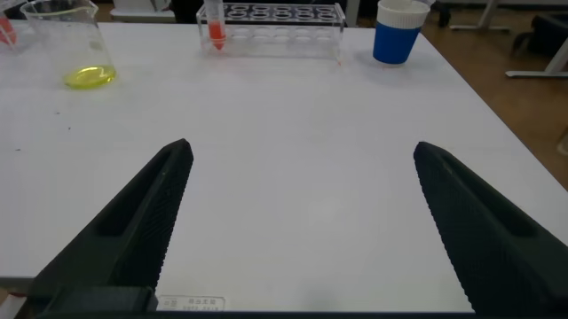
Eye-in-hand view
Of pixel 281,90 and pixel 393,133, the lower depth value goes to pixel 393,133.
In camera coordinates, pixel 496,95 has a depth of 181cm.
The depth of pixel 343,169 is 31cm.
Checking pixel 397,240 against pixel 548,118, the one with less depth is pixel 397,240.
